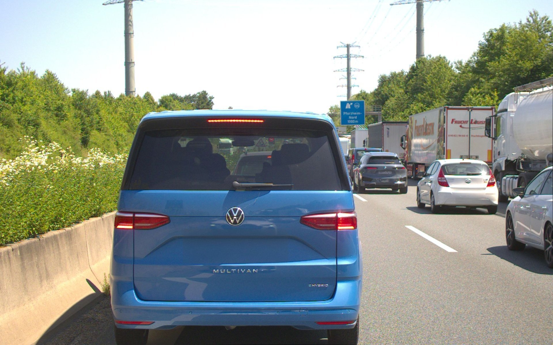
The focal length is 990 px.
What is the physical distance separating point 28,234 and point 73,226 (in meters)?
1.65

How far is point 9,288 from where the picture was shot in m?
7.43

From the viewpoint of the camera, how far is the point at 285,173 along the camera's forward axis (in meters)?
7.10

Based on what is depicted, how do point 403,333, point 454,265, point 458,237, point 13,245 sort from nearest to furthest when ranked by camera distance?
point 13,245, point 403,333, point 454,265, point 458,237

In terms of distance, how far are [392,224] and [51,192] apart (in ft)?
46.1

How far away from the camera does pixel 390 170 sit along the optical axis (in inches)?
1548

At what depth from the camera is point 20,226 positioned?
25.9 feet

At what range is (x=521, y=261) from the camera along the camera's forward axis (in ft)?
48.6

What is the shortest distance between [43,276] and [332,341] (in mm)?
2625

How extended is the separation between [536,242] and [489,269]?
1503mm

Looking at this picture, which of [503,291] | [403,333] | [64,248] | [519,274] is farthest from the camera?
[519,274]

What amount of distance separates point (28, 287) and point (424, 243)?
10984 millimetres

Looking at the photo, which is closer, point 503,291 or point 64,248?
point 64,248

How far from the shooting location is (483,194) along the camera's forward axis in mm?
25914

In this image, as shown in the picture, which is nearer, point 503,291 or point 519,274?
point 503,291

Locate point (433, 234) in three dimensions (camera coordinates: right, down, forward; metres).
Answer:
(3.18, 1.30, 19.80)

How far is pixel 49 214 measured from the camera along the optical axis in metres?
8.72

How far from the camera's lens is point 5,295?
7.33 m

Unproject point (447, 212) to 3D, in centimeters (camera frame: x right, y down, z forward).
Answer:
(462, 116, 2636)

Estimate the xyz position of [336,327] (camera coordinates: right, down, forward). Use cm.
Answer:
(43, 111, 694)

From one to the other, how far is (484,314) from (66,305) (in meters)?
4.03

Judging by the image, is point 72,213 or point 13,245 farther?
point 72,213

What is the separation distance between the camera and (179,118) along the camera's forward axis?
24.0 ft
